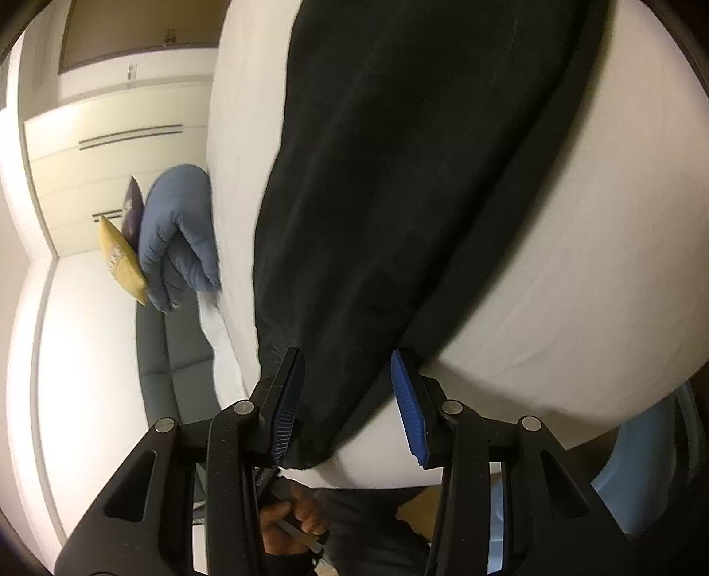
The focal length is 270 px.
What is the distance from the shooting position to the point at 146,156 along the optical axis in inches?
68.83

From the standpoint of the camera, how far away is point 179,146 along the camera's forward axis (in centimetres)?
186.6

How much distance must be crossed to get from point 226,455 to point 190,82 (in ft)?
8.485

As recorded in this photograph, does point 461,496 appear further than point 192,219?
No

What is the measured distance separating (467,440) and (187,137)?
2.667 meters

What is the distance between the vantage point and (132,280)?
38.03 inches

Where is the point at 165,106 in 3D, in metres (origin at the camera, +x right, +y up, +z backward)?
(-1.526, 1.503, -1.529)

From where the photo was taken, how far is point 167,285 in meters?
1.071

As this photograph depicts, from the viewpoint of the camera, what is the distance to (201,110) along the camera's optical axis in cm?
173.9

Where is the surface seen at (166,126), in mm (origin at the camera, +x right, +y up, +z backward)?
(-1548, 1374, -1662)

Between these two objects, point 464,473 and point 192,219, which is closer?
point 464,473

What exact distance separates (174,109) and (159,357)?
1991 mm

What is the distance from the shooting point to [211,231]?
945 millimetres

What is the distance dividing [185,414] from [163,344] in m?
0.574

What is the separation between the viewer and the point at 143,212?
1037mm

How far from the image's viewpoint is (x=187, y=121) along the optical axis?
1.737 m

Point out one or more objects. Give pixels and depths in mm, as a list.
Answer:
- yellow cushion (119, 262): 922 mm
